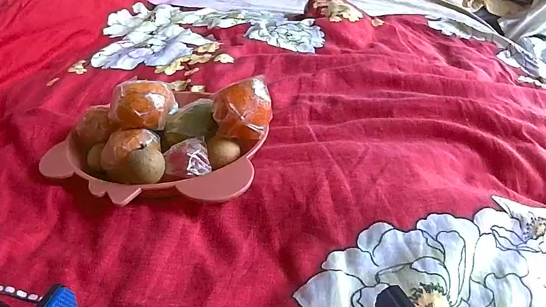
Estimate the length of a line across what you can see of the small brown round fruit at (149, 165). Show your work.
Physical size ≈ 2.4 cm
Edges: (126, 165), (165, 165)
Apparent size = 165 − 126 = 39 px
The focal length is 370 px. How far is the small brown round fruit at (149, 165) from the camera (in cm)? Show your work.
Distance from the camera = focal length × physical size ÷ apparent size = 370 × 2.4 ÷ 39 = 22.8 cm
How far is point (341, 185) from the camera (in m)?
0.211
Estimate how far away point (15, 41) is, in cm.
43.4
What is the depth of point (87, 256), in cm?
20.1
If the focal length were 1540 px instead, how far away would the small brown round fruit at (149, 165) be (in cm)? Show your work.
Distance from the camera = focal length × physical size ÷ apparent size = 1540 × 2.4 ÷ 39 = 94.8 cm
